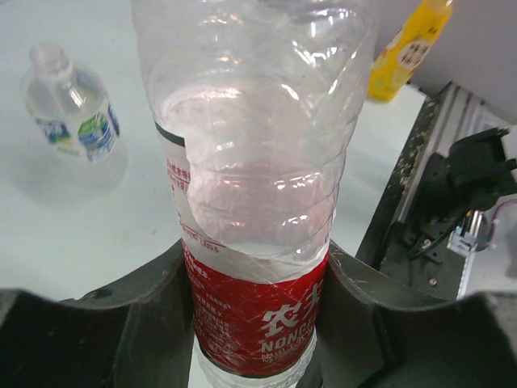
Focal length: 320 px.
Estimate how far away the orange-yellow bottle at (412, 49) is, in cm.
51.6
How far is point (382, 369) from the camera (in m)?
0.063
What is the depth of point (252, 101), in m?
0.064
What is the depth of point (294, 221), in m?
0.073
